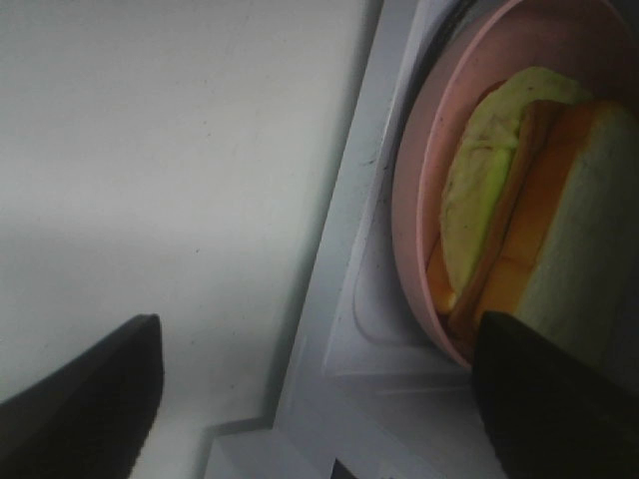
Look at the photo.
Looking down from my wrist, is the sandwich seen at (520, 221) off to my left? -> nope
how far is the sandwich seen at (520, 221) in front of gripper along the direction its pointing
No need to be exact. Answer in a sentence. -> The along-axis distance from the fingertips to the sandwich seen at (520, 221) works out to 13 cm.
